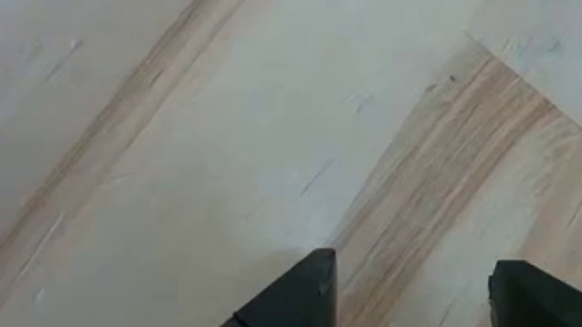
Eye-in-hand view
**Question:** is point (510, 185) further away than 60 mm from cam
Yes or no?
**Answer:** yes

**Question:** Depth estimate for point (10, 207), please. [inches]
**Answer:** Approximately 5 in.

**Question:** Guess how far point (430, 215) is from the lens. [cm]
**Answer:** Point (430, 215) sits about 13 cm away.

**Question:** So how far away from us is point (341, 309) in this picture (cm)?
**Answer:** 12 cm.

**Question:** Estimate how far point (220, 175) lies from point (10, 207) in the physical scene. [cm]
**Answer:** It's about 4 cm.

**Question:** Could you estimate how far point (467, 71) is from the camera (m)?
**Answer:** Point (467, 71) sits about 0.14 m away.

